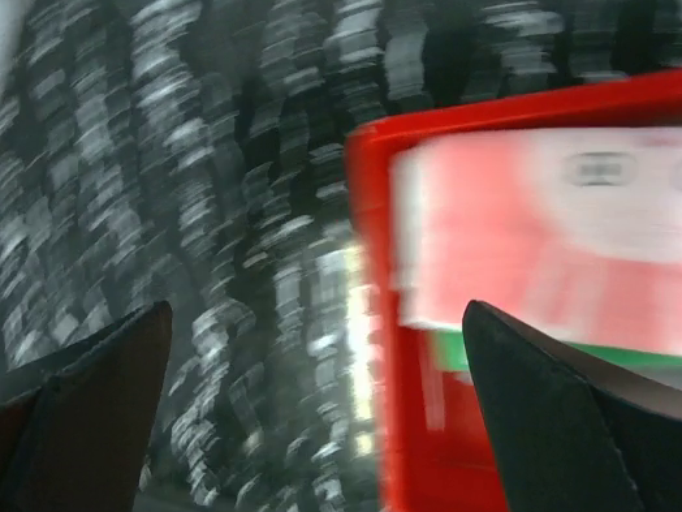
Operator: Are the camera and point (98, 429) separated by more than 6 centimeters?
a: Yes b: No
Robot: a
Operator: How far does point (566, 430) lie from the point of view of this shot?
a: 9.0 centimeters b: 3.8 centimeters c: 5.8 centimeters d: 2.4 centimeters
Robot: a
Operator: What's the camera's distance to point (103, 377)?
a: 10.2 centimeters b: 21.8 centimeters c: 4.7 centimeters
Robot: a
